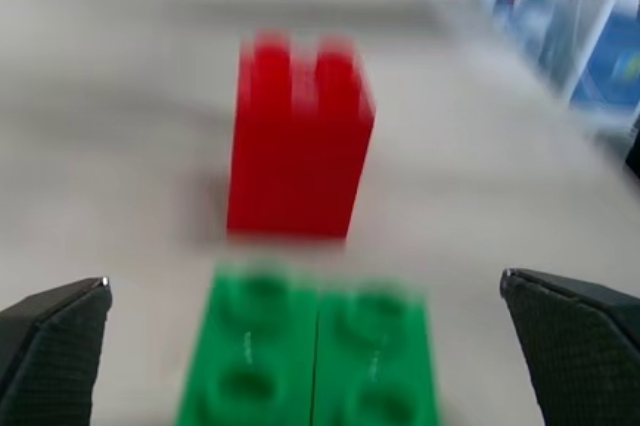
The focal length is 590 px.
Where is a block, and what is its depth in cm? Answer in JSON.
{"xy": [304, 123], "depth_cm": 13.4}
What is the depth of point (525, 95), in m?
0.246
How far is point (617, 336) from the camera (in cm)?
7.1
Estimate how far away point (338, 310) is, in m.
0.091
